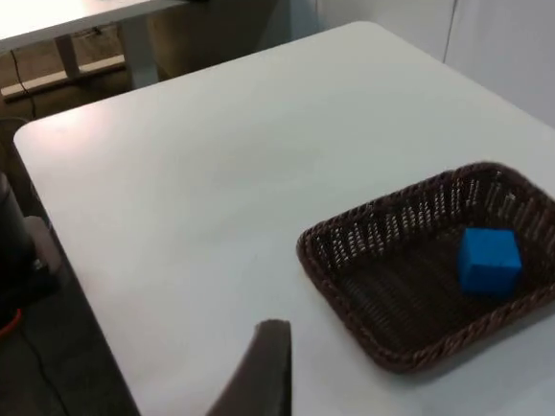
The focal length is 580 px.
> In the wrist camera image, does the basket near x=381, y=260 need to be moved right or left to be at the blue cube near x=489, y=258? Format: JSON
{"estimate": "right"}
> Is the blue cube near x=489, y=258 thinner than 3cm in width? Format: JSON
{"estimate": false}
